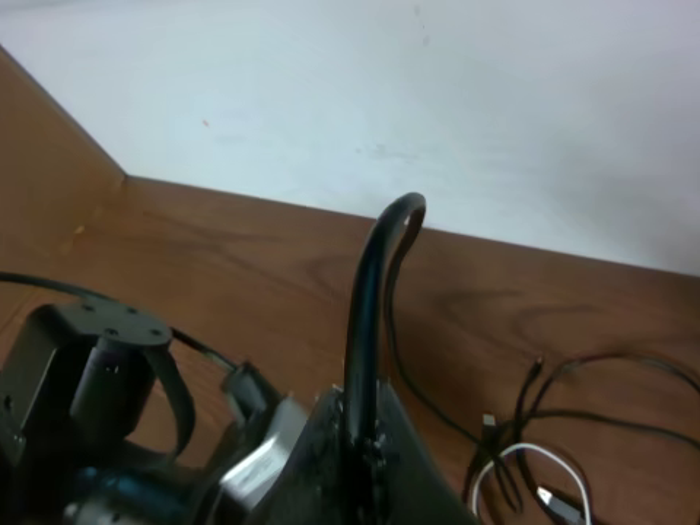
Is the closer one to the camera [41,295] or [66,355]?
[66,355]

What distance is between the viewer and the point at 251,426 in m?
0.24

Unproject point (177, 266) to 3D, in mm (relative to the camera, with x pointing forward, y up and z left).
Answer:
(780, -6, 285)

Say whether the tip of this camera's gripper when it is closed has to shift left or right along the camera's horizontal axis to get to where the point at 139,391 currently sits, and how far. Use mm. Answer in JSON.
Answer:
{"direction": "left", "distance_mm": 115}

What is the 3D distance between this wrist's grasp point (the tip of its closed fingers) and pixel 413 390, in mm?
472

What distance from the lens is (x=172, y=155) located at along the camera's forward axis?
0.81 meters

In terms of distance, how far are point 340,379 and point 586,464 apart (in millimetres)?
276

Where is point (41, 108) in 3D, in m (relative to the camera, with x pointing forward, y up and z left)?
(0.812, 0.268, 0.536)

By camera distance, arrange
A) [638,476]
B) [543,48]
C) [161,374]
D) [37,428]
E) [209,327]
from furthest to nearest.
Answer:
[209,327]
[638,476]
[543,48]
[161,374]
[37,428]

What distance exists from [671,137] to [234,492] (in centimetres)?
42.5

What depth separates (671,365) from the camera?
1.573ft

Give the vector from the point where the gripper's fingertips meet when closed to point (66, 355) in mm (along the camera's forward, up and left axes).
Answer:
(137, -11, 139)

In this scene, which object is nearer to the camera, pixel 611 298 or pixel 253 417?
pixel 253 417

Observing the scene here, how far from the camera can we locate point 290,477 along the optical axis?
0.221 feet

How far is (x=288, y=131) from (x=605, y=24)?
15.03 inches

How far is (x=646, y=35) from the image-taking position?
13.16 inches

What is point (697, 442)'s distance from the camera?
43.9 centimetres

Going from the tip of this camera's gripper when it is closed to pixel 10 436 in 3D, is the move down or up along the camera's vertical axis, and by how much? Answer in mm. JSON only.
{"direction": "down", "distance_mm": 51}

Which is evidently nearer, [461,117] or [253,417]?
[253,417]

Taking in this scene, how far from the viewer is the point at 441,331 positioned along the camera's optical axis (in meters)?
0.58

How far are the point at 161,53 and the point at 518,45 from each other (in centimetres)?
43.0

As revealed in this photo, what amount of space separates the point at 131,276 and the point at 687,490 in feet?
2.60

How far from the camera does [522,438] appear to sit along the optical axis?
0.49m

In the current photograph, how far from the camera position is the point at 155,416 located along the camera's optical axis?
635mm

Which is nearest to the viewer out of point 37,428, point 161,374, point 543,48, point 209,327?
point 37,428

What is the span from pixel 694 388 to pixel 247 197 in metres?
0.67

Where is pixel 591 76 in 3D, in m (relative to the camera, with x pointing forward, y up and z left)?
(0.376, 0.149, -0.193)
